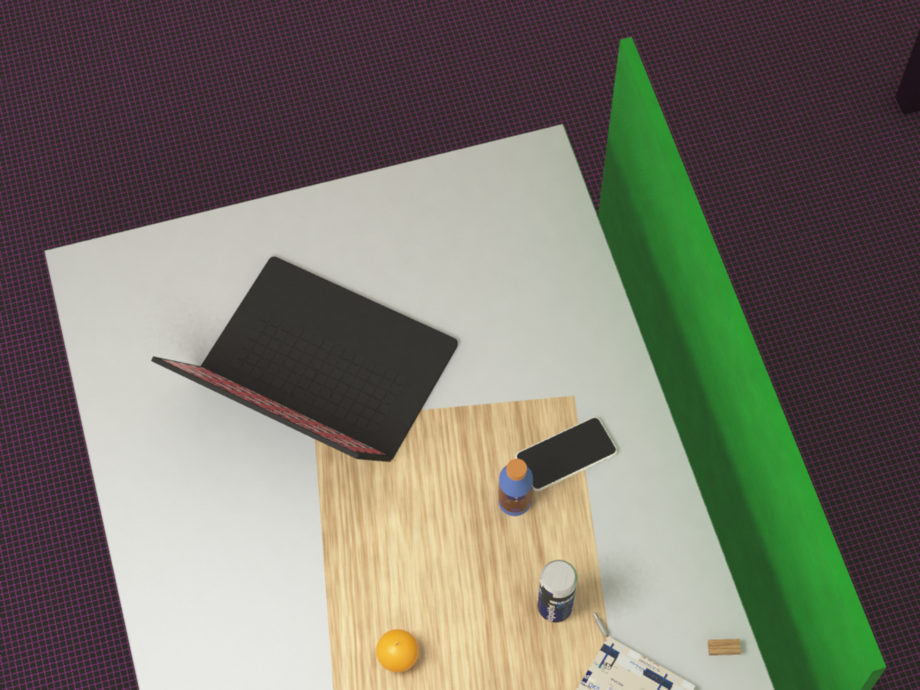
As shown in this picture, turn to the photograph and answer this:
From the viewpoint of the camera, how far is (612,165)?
331.0cm

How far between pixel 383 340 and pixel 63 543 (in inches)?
37.88

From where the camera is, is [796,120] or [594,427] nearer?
[594,427]

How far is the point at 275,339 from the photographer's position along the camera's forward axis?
298.5 centimetres

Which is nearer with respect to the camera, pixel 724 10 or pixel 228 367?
pixel 228 367

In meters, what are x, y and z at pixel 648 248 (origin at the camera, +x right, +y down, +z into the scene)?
(0.323, -0.165, 3.203)

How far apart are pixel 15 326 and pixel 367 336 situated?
1111mm

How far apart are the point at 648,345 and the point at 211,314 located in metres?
0.830

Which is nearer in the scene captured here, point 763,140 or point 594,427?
point 594,427

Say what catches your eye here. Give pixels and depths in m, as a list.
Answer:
- bottle (515, 487): 2.773 m
- laptop (324, 362): 2.966 m

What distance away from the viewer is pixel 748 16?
4.148m

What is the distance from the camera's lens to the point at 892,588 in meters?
3.543

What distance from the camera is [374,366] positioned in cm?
296.2

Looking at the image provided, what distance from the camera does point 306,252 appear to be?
3.071 metres

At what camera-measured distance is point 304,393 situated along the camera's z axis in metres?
2.941

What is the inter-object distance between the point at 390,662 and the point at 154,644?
0.359m

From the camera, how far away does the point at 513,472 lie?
9.033 ft

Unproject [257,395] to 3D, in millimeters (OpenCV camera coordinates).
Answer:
(-315, 78, 2898)
